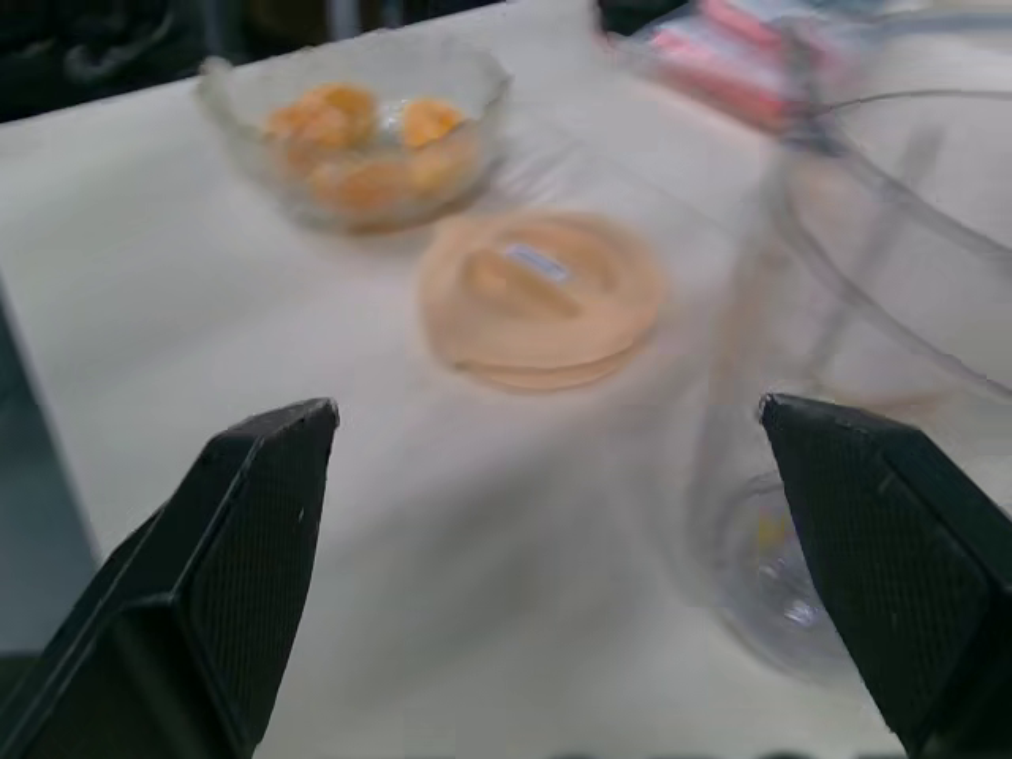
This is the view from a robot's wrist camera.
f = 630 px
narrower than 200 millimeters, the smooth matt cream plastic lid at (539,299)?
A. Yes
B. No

A

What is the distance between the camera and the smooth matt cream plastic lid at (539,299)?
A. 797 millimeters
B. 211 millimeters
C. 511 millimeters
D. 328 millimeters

D

